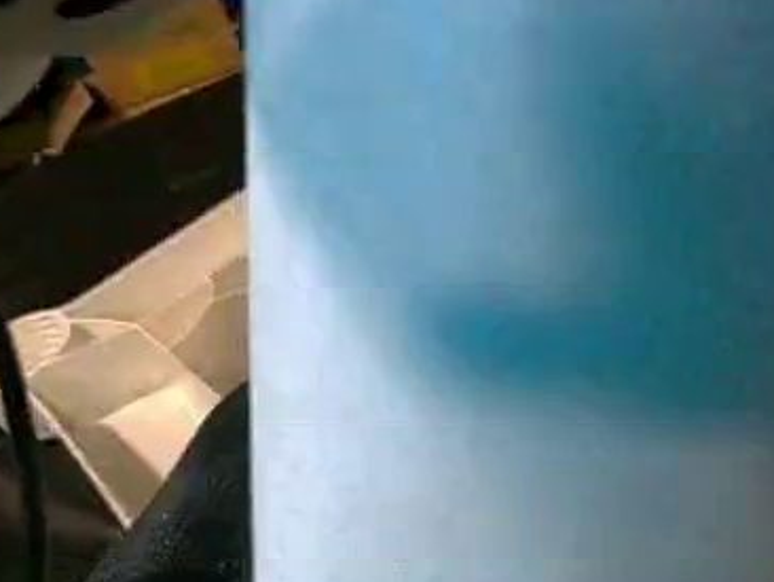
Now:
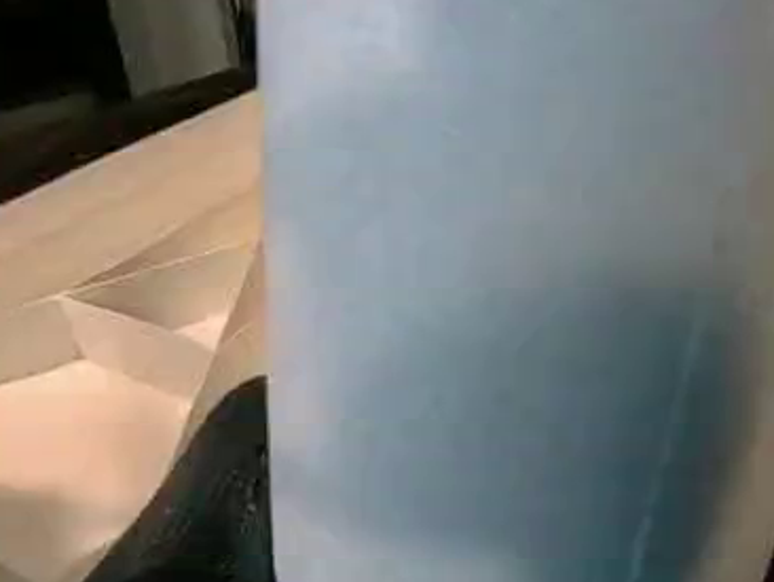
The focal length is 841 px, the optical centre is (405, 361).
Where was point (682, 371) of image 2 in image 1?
moved
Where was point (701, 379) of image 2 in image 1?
moved
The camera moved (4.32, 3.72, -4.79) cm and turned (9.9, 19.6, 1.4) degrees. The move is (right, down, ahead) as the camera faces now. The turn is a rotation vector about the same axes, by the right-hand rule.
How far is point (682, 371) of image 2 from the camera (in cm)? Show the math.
Same point in image 1: it moved, so can't triangulate
Depth ≈ 5.2 cm
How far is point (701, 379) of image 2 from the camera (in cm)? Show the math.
Same point in image 1: it moved, so can't triangulate
Depth ≈ 5.2 cm
